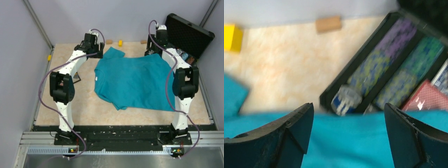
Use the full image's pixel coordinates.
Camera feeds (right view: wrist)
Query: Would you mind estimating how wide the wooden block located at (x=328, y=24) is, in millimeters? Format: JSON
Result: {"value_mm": 28}
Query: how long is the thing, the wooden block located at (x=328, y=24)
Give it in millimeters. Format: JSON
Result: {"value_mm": 51}
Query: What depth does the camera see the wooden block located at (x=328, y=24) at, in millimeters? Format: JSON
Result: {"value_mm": 301}
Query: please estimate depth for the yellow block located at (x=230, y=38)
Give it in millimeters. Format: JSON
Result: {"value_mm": 289}
